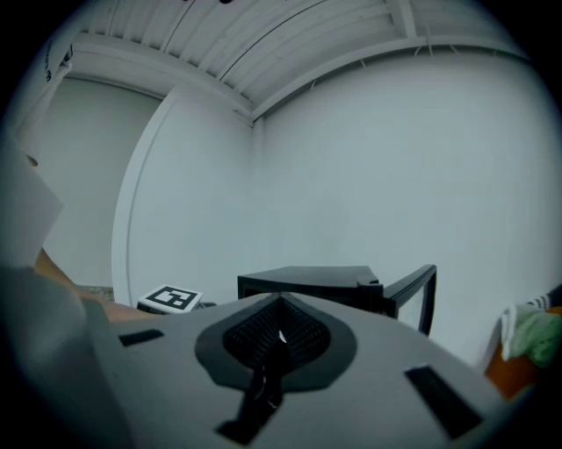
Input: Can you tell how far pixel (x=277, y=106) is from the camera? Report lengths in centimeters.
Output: 129.8 centimeters
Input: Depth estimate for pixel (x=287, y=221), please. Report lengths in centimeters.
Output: 102.1 centimeters
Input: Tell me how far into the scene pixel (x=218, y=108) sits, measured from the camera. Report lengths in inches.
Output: 41.4 inches
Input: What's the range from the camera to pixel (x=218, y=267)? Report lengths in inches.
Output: 36.4 inches
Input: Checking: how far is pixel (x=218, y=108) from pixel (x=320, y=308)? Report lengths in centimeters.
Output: 176.2 centimeters
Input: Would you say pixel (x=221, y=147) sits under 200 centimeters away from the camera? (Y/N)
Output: Y
